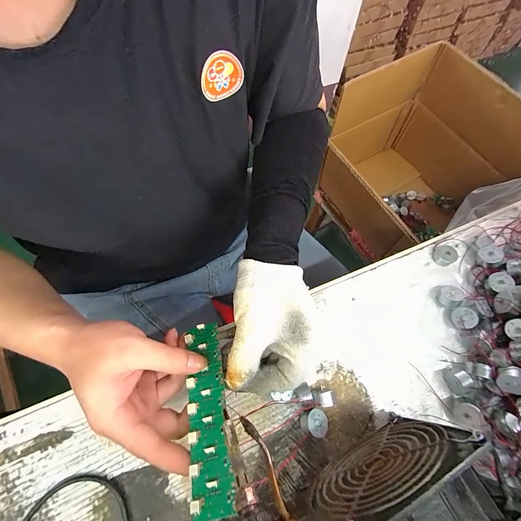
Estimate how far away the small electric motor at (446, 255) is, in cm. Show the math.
Edges: (431, 255), (458, 255)
Physical size ≈ 3.4 cm
Apparent size = 458 - 431 = 27 px
Focal length ≈ 280 px
Distance from the camera = focal length × physical size / apparent size = 280 × 3.4 / 27 = 35.3 cm
